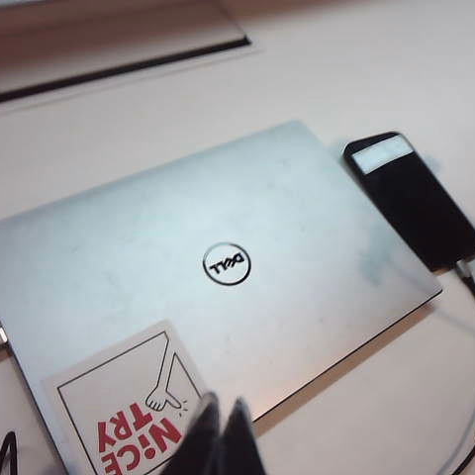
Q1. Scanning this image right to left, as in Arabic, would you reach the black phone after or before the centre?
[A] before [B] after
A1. [A]

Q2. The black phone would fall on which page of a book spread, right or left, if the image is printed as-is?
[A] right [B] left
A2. [A]

